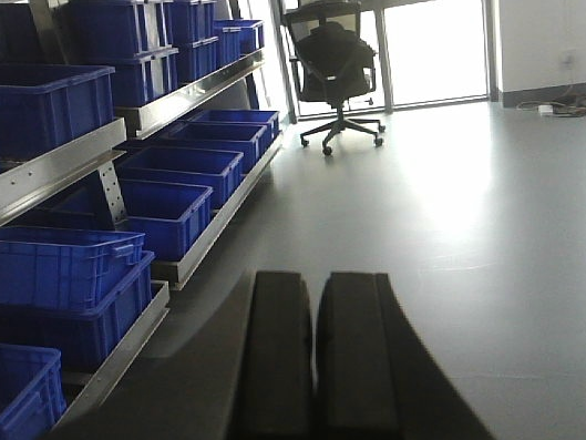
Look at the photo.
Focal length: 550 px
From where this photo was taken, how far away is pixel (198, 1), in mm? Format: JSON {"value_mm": 2198}
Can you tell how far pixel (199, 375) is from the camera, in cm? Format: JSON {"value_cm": 8.2}
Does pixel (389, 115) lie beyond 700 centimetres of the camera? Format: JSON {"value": false}
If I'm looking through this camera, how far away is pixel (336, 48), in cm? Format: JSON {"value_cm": 352.5}
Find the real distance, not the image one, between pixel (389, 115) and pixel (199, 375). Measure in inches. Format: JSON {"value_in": 176.8}
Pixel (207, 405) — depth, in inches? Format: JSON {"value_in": 2.9}
